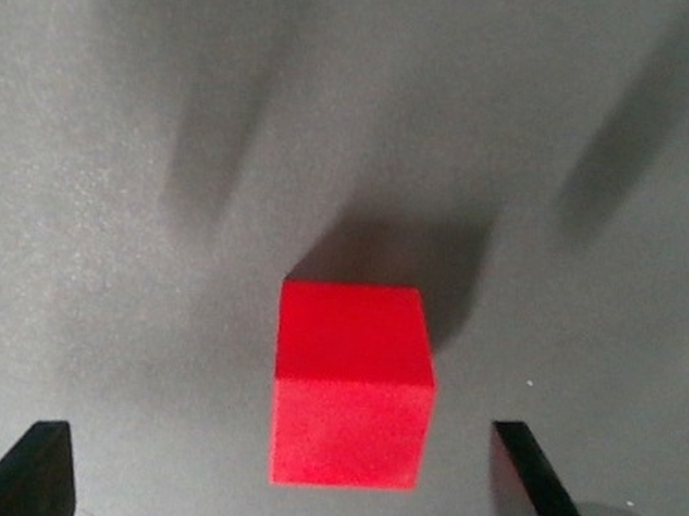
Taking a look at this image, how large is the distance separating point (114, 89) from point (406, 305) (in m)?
0.085

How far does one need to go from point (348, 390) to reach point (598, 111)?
8.1cm

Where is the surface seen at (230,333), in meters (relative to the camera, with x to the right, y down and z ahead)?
(-0.030, 0.020, 0.189)

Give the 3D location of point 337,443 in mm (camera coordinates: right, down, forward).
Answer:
(-2, 41, 161)

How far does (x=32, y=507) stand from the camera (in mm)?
135

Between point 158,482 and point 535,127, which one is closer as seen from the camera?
point 535,127

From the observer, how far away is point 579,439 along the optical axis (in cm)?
21.6

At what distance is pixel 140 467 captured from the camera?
0.716 feet

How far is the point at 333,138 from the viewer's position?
15.7 centimetres

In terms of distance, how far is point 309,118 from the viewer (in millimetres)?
155

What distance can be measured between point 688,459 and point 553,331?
70 mm

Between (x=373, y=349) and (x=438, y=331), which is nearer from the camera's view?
(x=373, y=349)

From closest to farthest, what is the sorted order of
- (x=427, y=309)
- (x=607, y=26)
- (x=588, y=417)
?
(x=607, y=26)
(x=427, y=309)
(x=588, y=417)

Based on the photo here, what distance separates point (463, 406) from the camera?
0.207 meters

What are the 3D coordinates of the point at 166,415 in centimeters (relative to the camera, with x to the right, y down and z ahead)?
(-5.1, 4.5, 20.6)

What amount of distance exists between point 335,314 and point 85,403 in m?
0.083

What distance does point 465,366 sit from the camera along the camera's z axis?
19.8 centimetres

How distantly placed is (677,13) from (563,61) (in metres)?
0.024

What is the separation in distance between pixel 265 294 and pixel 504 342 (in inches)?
2.56

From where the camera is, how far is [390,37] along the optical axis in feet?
0.475

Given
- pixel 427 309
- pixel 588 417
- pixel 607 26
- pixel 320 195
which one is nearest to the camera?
pixel 607 26

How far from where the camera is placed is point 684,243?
0.177m
